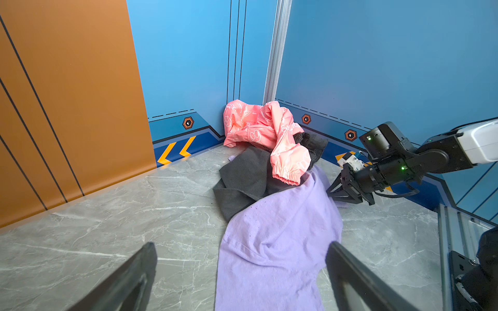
The left-right offset of the lavender cloth seen at (279, 235) with respect to the end effector is 3.2 inches to the right.
Along where the gripper points, the separation between its tips and the lavender cloth seen at (279, 235) is 8.1 inches.
